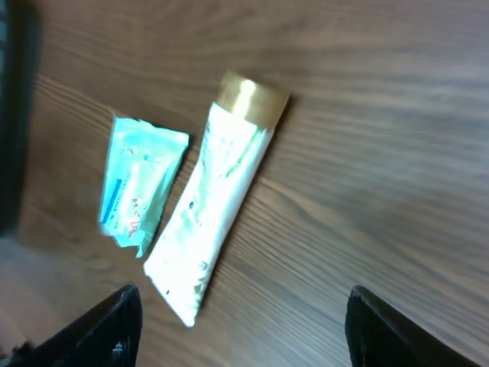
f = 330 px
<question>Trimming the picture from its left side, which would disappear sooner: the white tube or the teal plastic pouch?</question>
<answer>the teal plastic pouch</answer>
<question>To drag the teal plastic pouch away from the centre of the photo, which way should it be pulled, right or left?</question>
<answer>left</answer>
